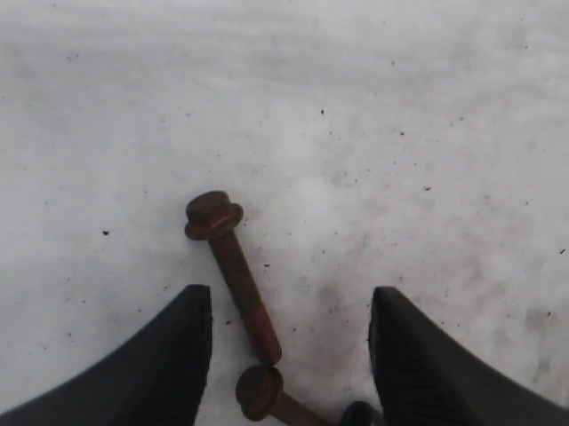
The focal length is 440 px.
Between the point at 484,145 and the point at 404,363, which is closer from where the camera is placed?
the point at 404,363

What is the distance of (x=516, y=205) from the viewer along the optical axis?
0.190 meters

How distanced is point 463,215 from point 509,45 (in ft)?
0.224

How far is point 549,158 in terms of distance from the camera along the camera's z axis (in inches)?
7.42

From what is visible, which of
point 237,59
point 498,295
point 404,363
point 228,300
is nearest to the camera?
point 404,363

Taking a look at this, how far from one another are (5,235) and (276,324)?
3.91 inches

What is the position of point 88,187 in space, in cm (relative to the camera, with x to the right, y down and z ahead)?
(-6.3, -0.2, 14.2)

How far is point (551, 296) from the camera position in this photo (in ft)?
0.690

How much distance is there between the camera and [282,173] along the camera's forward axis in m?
0.158

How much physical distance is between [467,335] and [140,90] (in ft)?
0.569

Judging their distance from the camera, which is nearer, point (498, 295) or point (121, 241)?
point (121, 241)

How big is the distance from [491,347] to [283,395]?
10.4 centimetres

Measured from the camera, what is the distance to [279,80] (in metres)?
0.149

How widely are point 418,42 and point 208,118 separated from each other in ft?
0.262

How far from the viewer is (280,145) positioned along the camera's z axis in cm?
15.5

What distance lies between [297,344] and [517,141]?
0.404 feet

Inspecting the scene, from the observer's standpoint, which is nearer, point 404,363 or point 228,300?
point 404,363

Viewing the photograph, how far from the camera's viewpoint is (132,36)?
13.4 cm

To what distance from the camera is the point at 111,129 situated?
139 mm

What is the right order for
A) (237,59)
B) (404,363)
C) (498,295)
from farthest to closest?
(498,295) > (237,59) > (404,363)

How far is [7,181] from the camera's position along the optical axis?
0.136m

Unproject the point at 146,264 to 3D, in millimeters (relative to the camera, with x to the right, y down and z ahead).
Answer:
(-49, 25, 154)

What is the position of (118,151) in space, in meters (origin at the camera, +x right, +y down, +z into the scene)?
(-0.053, -0.014, 0.142)
